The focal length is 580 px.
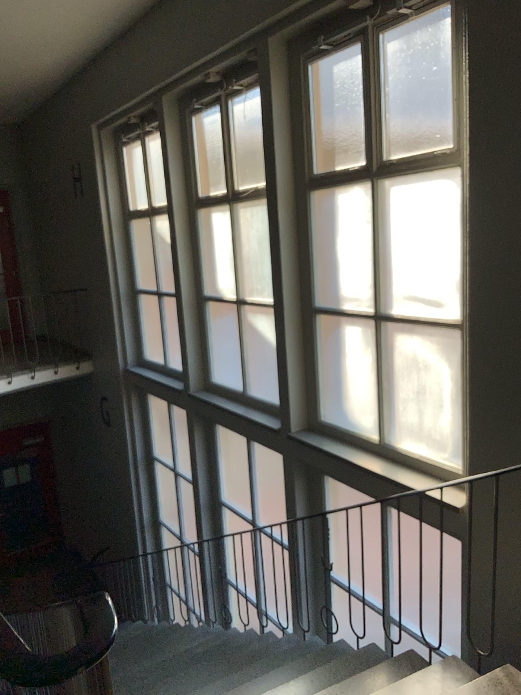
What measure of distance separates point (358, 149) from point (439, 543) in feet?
8.34

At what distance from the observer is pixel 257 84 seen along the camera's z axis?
4.11 m

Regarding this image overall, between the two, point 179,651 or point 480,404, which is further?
point 179,651

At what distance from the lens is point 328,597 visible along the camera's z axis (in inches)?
175

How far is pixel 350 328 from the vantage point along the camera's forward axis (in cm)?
391

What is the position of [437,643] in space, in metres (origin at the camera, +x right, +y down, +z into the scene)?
(1.03, 1.76, 3.45)

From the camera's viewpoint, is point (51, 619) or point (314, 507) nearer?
point (51, 619)

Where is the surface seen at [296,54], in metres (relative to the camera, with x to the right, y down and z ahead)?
(0.22, -1.89, 3.79)

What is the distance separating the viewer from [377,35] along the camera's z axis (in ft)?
10.8

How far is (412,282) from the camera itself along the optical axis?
3336 millimetres

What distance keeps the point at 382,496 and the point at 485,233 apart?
1.73m

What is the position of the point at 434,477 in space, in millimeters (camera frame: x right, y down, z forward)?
(982, 752, 3324)

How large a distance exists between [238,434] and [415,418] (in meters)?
1.80

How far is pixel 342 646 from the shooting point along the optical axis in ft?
12.3

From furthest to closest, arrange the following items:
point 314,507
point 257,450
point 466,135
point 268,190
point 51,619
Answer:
point 257,450, point 314,507, point 268,190, point 51,619, point 466,135

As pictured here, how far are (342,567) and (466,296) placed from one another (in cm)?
247

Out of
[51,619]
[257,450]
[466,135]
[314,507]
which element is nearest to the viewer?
[466,135]

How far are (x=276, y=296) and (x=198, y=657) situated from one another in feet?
8.76

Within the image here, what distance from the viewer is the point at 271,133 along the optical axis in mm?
3990

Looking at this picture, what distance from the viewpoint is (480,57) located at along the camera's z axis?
8.23ft

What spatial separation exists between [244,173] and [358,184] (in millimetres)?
1523

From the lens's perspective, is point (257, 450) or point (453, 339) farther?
point (257, 450)

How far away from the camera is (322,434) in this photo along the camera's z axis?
4.18m
